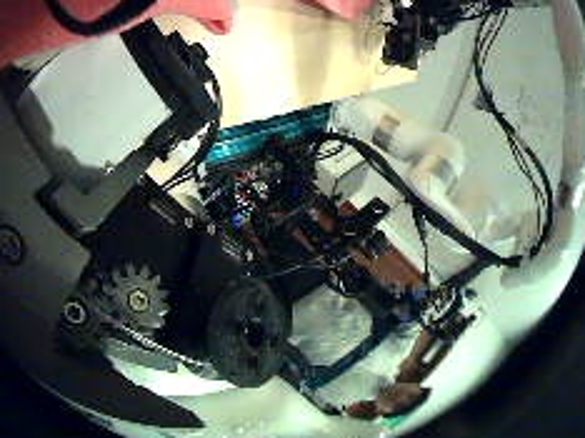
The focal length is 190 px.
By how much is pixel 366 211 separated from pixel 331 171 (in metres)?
0.998

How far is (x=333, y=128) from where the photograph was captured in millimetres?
467

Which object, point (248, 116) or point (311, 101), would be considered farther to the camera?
point (311, 101)

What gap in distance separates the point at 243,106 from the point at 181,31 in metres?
0.137

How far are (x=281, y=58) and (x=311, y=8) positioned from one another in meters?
0.090

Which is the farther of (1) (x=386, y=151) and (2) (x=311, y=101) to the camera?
(1) (x=386, y=151)

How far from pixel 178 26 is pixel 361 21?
12.65 inches

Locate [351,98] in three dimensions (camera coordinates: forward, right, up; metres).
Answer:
(0.378, 0.150, 0.262)

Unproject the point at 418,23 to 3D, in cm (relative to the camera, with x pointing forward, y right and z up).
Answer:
(15.0, 21.3, 24.5)

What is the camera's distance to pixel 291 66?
0.214m

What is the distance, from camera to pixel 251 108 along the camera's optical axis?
24.0cm

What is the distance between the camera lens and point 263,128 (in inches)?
13.73

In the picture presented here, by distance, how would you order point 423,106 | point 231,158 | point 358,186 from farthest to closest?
point 358,186 > point 423,106 > point 231,158

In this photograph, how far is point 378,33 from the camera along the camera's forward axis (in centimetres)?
25.0

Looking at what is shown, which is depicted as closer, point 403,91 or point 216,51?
point 216,51

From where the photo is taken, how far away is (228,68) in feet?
0.553

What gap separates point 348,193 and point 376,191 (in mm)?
238

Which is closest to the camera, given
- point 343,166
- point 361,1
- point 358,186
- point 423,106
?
point 361,1

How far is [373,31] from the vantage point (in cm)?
23.7

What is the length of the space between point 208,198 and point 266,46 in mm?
346

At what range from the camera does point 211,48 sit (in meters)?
0.136

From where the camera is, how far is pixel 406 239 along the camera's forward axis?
1.587 metres

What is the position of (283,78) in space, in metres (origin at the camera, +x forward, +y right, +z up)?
(0.226, -0.008, 0.200)
